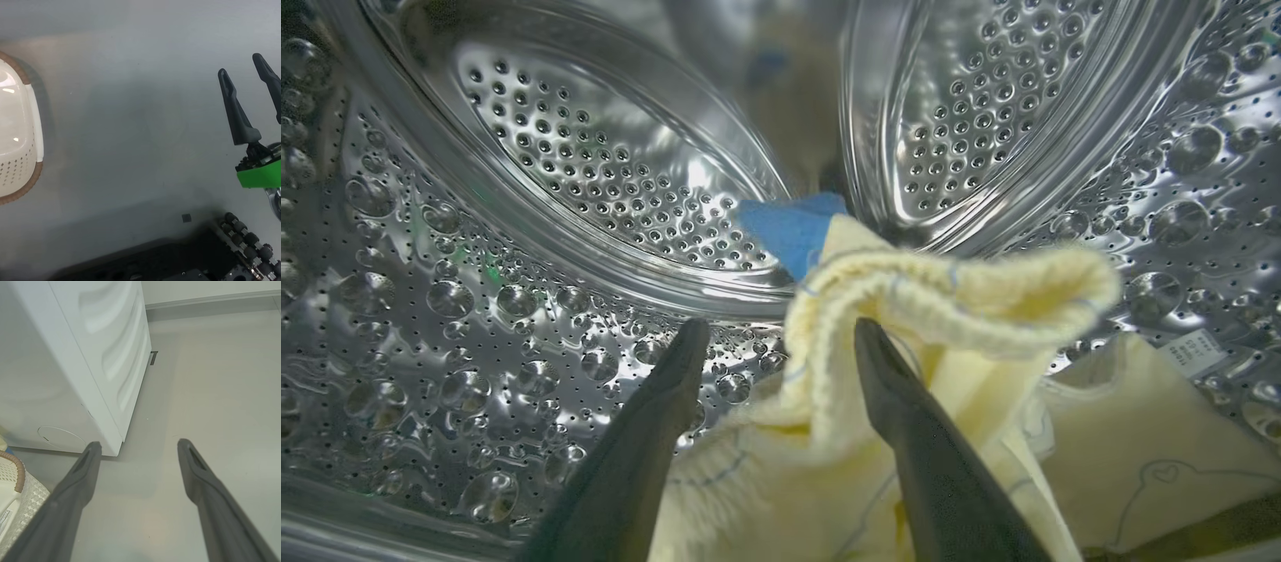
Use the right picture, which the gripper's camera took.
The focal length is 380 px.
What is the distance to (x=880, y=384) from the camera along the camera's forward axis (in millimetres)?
83

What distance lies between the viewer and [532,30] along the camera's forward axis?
24.0 centimetres

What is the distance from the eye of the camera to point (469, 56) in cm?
24.7
